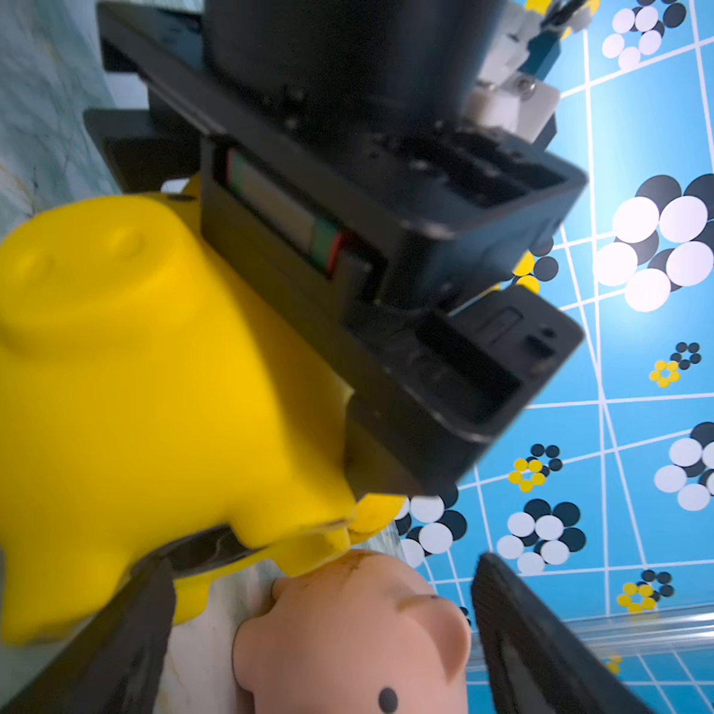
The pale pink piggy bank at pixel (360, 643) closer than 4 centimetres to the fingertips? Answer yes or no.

no

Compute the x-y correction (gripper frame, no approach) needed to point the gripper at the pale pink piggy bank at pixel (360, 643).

1.8 centimetres to the right; 8.4 centimetres down

